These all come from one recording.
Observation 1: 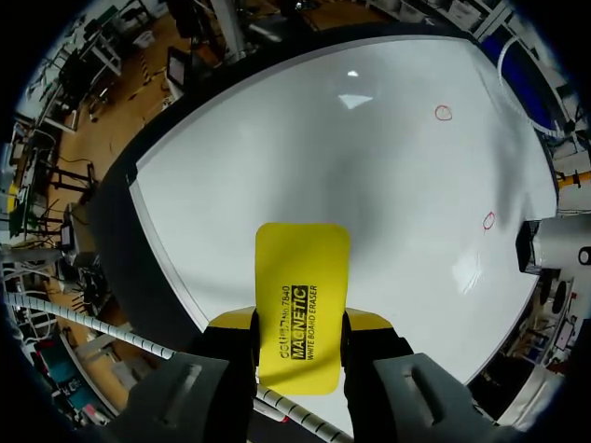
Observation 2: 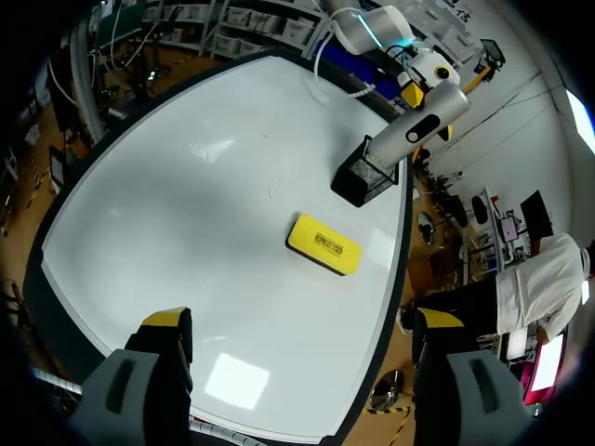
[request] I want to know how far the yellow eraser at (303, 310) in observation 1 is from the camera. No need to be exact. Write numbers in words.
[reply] eighty-five millimetres
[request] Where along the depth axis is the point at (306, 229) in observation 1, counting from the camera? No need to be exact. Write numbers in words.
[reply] ninety-three millimetres
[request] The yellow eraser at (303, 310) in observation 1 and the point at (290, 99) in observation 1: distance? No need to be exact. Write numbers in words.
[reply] one hundred ninety-six millimetres
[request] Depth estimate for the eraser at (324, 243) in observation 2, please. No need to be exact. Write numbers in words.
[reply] two hundred seventy-four millimetres
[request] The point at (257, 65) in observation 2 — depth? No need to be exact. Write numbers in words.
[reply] four hundred forty-one millimetres
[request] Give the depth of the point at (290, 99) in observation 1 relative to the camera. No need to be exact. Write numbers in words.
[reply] one hundred eighty millimetres
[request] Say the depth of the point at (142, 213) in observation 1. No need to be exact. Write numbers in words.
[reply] one hundred seventy-eight millimetres
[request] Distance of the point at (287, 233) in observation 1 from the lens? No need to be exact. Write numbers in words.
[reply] ninety-two millimetres
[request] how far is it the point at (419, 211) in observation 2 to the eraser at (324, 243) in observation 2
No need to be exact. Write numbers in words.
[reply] two thousand thirty-eight millimetres
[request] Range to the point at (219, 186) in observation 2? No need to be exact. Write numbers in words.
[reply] two hundred sixty-eight millimetres
